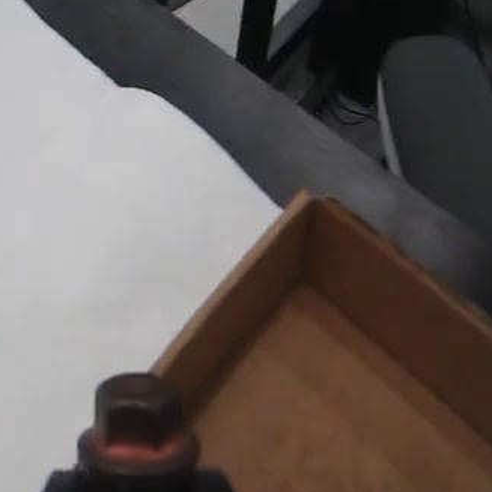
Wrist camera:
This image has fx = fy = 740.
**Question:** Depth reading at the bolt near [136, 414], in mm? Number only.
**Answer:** 108

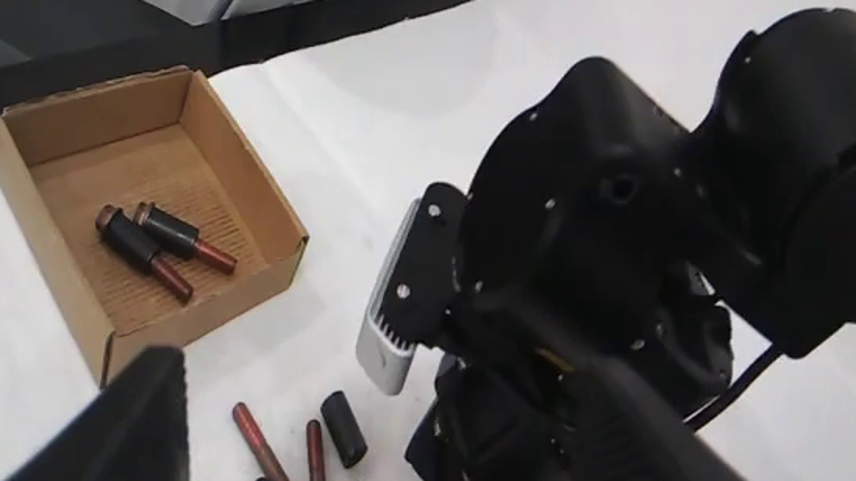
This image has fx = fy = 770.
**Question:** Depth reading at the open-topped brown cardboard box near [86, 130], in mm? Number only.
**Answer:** 478

